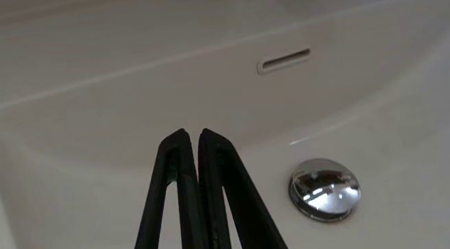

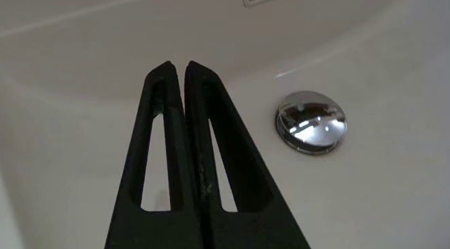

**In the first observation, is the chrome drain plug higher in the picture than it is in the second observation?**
No

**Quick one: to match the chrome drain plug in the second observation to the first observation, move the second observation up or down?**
Down

